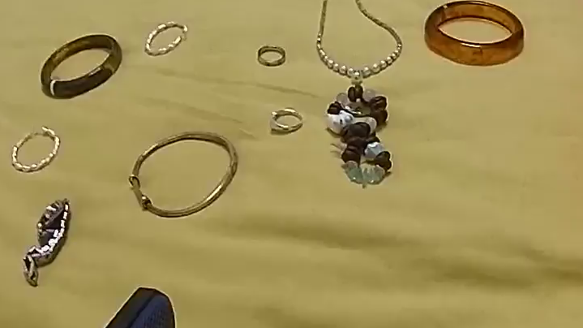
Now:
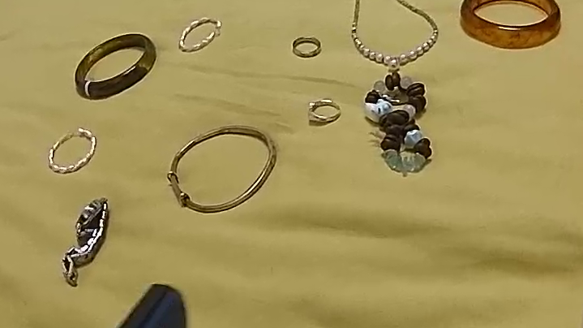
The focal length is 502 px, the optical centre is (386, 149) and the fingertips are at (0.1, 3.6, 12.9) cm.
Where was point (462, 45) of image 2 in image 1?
[425, 60]
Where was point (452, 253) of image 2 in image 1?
[414, 265]
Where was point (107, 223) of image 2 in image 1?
[68, 224]
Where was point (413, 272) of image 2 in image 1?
[375, 282]
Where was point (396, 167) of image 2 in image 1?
[355, 179]
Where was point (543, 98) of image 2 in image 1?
[504, 115]
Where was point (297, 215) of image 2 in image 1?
[260, 223]
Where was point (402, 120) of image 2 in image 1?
[364, 132]
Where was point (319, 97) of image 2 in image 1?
[282, 106]
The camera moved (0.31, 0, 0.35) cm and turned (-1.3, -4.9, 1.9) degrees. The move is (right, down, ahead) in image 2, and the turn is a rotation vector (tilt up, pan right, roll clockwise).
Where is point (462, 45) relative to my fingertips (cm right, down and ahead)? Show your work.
In image 1: (425, 60)
Lens distortion: small
Corrected for the turn = (425, 60) rotated by (1.3, 4.9, -1.9) degrees = (466, 45)
Shift in x = 466 - 462 = 4 px, too small to triangulate
Depth ≈ 33.8 cm
Right of the camera = (x - centre x) * depth / focal length = (462 - 386) * 33.8 / 502 = 5.1 cm
Down from the camera = (y - centre y) * depth / focal length = (45 - 149) * 33.8 / 502 = -7.0 cm
Offset = (right, down, depth) - fingertips = (5.1, -7.0, 33.8) - (0.1, 3.6, 12.9) = (5.0, -10.6, 20.9) cm
Between the fingers? no
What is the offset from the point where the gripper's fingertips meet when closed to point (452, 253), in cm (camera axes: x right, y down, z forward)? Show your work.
In image 1: (414, 265)
Lens distortion: small
Corrected for the turn = (414, 265) rotated by (1.3, 4.9, -1.9) degrees = (461, 252)
Shift in x = 461 - 452 = 9 px, too small to triangulate
Depth ≈ 22.6 cm
Right of the camera = (x - centre x) * depth / focal length = (452 - 386) * 22.6 / 502 = 3.0 cm
Down from the camera = (y - centre y) * depth / focal length = (253 - 149) * 22.6 / 502 = 4.7 cm
Offset = (right, down, depth) - fingertips = (3.0, 4.7, 22.6) - (0.1, 3.6, 12.9) = (2.9, 1.1, 9.7) cm
Between the fingers? no
